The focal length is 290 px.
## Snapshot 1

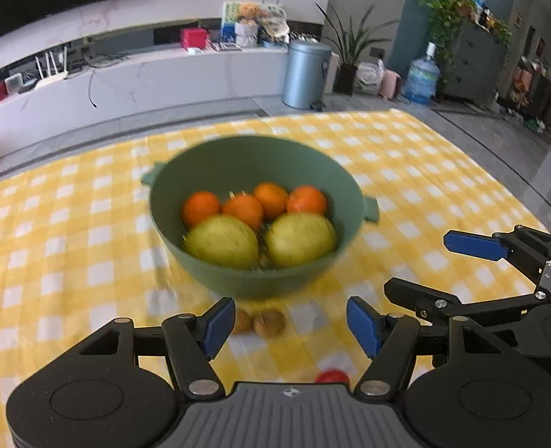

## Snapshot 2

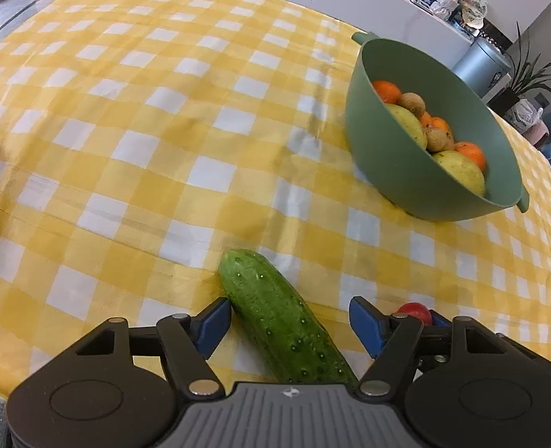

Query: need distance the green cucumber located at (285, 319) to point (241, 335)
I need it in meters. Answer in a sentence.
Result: A string stretched from the green cucumber located at (285, 319) to point (241, 335) would measure 0.03 m.
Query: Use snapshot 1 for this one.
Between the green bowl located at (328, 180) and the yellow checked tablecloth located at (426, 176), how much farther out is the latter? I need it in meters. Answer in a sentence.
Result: The additional distance from the camera to the yellow checked tablecloth located at (426, 176), beyond the green bowl located at (328, 180), is 0.16 m.
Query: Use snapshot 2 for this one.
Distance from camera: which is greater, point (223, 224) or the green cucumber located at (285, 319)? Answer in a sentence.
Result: Between point (223, 224) and the green cucumber located at (285, 319), the more distant from the lens is point (223, 224).
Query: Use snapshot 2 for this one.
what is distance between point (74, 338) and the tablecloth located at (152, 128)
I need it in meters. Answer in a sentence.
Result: The real-world distance between point (74, 338) and the tablecloth located at (152, 128) is approximately 0.16 m.
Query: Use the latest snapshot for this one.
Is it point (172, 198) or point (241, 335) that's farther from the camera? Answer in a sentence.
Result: From the camera's viewpoint, the farther of point (172, 198) and point (241, 335) is point (172, 198).
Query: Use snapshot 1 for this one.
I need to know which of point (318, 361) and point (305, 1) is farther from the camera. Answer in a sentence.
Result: Comparing how far point (318, 361) and point (305, 1) are from the camera, the farther is point (305, 1).
